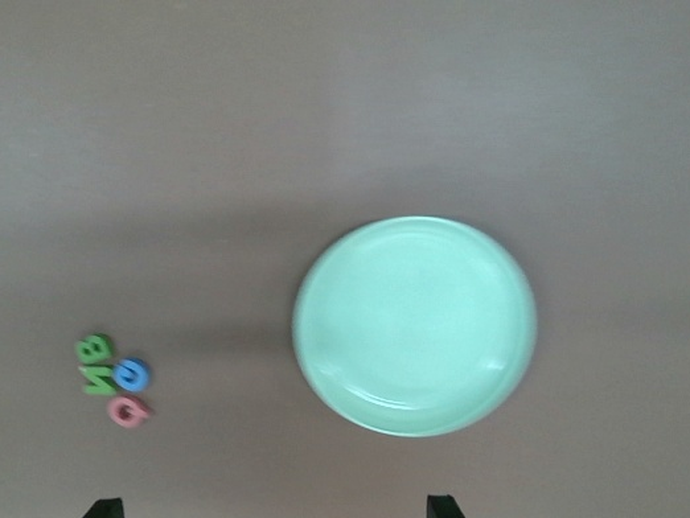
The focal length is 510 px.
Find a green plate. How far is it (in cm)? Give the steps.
Pixel: (414, 323)
Endpoints: (292, 326), (534, 326)
Span in the image = 534 - 292 = 242 px
True span ≈ 20.3 cm
Distance from the camera = focal length · true span / span in the image = 510 · 20.3 / 242 = 42.8 cm
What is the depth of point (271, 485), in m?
0.525
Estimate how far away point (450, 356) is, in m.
0.461
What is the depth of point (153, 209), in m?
0.457
